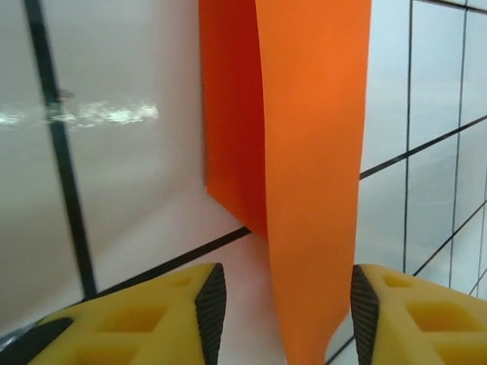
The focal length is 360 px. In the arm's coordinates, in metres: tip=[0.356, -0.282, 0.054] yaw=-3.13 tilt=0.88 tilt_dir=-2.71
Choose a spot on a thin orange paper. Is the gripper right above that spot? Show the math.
Thin orange paper: at (303, 111)
Going straight down, the gripper lands at: (191, 235)
Offset right in the picture ≈ 0.044 m
Offset up in the picture ≈ 0.042 m
Picture right, in the arm's axes = (cos(yaw), sin(yaw)) = (cos(-3.13), sin(-3.13)) = (-1.000, -0.012)
Picture up, in the arm's axes = (-sin(yaw), cos(yaw)) = (0.012, -1.000)
Move = offset right · picture right + offset up · picture up = 0.044 · (-1.000, -0.012) + 0.042 · (0.012, -1.000) = (-0.043, -0.043) m
Target = tip + move = (0.356, -0.282) + (-0.043, -0.043) = (0.313, -0.325) m
Distance to move = √((-0.043)² + (-0.043)²) = 0.061 m
Lined up (within 0.02 m)? 0.061 ≥ 0.02, so no
